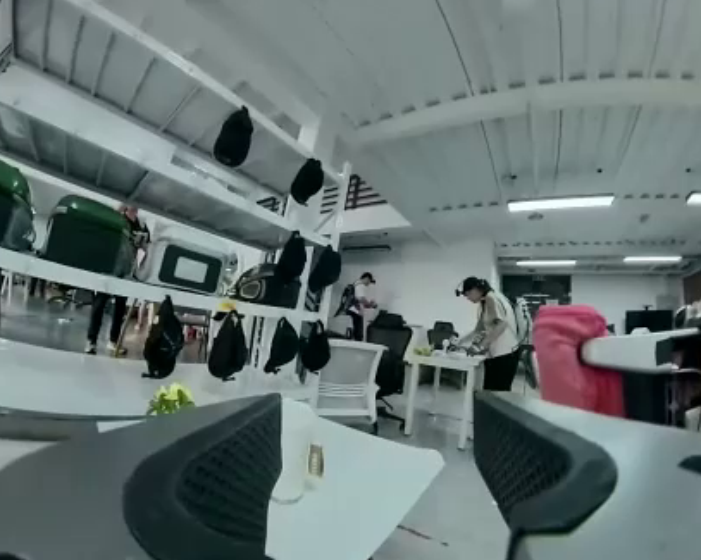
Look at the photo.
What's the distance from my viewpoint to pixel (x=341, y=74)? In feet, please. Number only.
6.0
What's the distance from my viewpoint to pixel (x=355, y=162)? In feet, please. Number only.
8.9
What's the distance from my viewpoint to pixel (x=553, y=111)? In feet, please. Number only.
5.3
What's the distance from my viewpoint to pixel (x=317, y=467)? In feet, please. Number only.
1.5
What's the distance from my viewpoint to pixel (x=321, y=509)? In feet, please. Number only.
1.3
